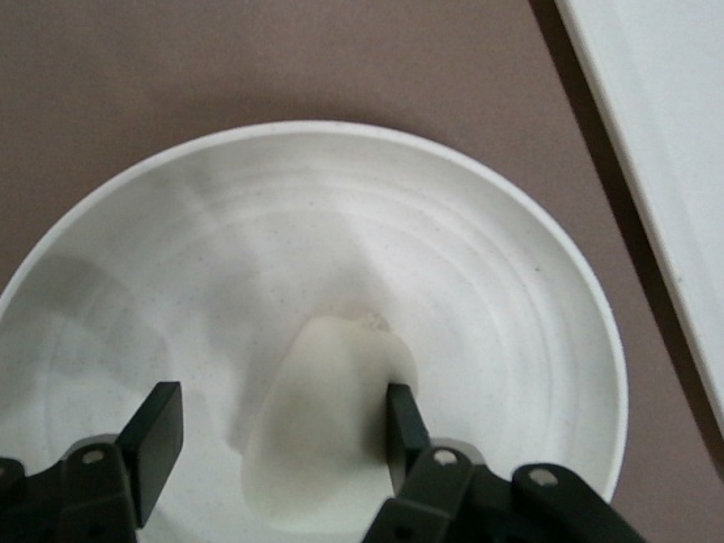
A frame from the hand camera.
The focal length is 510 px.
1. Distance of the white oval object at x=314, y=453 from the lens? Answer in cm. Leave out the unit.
15.3
